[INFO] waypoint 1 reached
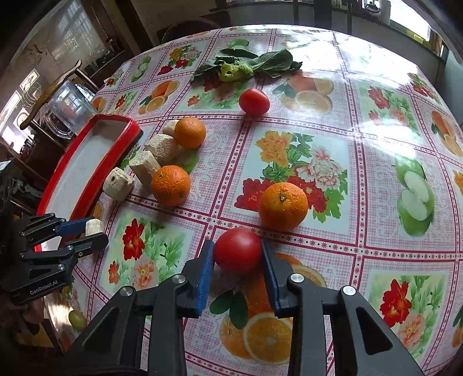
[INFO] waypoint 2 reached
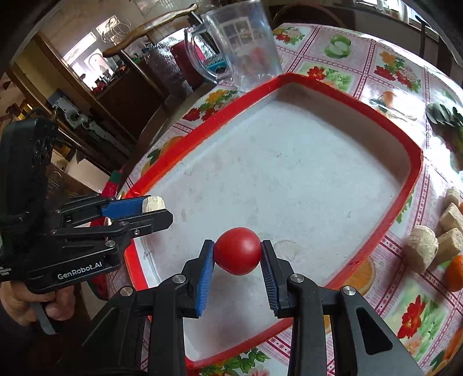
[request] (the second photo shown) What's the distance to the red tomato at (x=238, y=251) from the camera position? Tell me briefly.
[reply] About 10.3 centimetres.
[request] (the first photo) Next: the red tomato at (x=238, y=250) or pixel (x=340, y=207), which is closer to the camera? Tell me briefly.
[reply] The red tomato at (x=238, y=250).
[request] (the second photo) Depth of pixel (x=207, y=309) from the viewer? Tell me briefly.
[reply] Looks like 13.7 centimetres.
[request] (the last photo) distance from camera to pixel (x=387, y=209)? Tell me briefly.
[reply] Somewhere near 11.8 centimetres.
